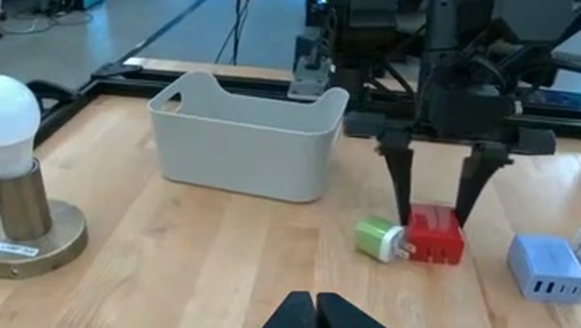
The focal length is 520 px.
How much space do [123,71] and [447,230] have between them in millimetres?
569

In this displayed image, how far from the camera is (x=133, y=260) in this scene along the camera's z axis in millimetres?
445

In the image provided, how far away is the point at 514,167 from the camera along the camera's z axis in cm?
64.9

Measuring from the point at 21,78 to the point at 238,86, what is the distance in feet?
9.21

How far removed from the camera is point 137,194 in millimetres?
540

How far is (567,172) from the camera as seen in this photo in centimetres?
64.4

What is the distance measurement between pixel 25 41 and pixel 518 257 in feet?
13.32

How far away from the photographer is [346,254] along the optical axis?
47.2cm

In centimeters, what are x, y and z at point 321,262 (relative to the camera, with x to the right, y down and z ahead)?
(2.7, 8.8, 46.0)

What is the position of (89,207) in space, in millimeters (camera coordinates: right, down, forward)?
(-202, 44, 512)

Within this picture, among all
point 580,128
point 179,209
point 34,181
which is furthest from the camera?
point 580,128

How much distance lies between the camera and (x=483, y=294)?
43.6 cm

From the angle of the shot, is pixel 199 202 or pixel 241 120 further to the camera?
pixel 241 120

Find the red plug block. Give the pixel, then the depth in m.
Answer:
(436, 235), 0.461 m

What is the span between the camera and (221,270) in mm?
442

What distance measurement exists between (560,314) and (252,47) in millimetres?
3169

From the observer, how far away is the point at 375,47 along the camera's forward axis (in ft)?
2.37

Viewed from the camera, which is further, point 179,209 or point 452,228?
point 179,209
